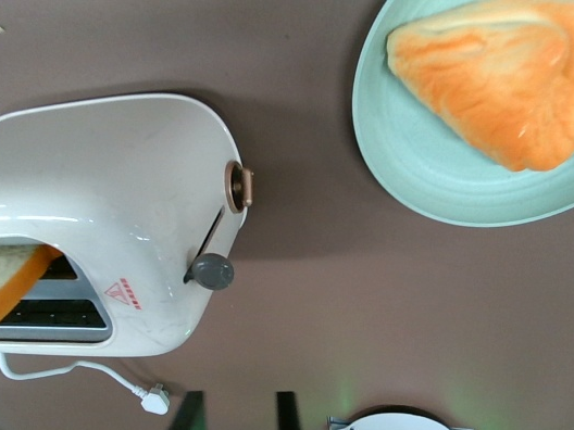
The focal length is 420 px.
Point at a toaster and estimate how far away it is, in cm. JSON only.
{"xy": [135, 184], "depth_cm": 22.5}
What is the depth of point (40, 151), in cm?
25.8
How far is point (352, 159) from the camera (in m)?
0.33
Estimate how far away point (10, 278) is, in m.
0.22
